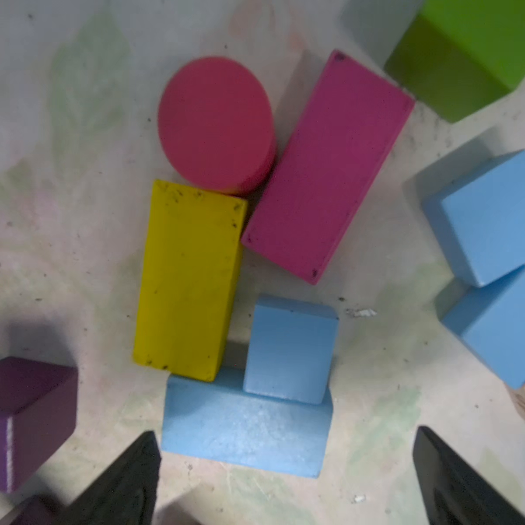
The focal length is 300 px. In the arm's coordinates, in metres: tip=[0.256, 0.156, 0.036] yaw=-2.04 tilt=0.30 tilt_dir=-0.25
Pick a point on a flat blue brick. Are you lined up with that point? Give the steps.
Flat blue brick: at (246, 422)
Where the gripper would land: (283, 421)
Error right in the picture ≈ -0.013 m
Error up in the picture ≈ -0.001 m
Picture right, in the arm's axes = (cos(yaw), sin(yaw)) = (cos(-2.04), sin(-2.04)) = (-0.452, -0.892)
Picture up, in the arm's axes = (-sin(yaw), cos(yaw)) = (0.892, -0.452)
Move = error right * picture right + error up * picture up = -0.013 * (-0.452, -0.892) + (-0.001) * (0.892, -0.452) = (0.005, 0.012) m
Goal = tip + move = (0.256, 0.156) + (0.005, 0.012) = (0.261, 0.168) m
Length of the move = sqrt(0.005^2 + 0.012^2) = 0.013 m
Lined up (within 0.02 m)? 0.013 < 0.02, so yes
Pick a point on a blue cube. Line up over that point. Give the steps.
Blue cube: at (290, 350)
Where the gripper would land: (283, 421)
Error right in the picture ≈ 0.003 m
Error up in the picture ≈ 0.024 m
Picture right, in the arm's axes = (cos(yaw), sin(yaw)) = (cos(-2.04), sin(-2.04)) = (-0.452, -0.892)
Picture up, in the arm's axes = (-sin(yaw), cos(yaw)) = (0.892, -0.452)
Move = error right * picture right + error up * picture up = 0.003 * (-0.452, -0.892) + 0.024 * (0.892, -0.452) = (0.020, -0.014) m
Goal = tip + move = (0.256, 0.156) + (0.020, -0.014) = (0.276, 0.142) m
Length of the move = sqrt(0.020^2 + (-0.014)^2) = 0.024 m
Already lined up (within 0.02 m)? 0.024 >= 0.02, so no
